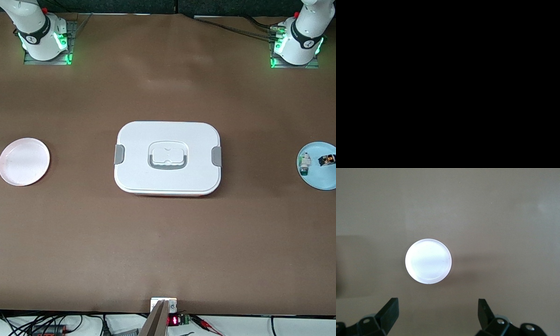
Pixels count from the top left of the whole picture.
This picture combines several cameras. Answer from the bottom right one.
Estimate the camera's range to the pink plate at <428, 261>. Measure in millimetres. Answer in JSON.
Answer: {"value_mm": 558}
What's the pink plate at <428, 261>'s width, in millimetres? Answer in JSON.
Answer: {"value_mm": 186}
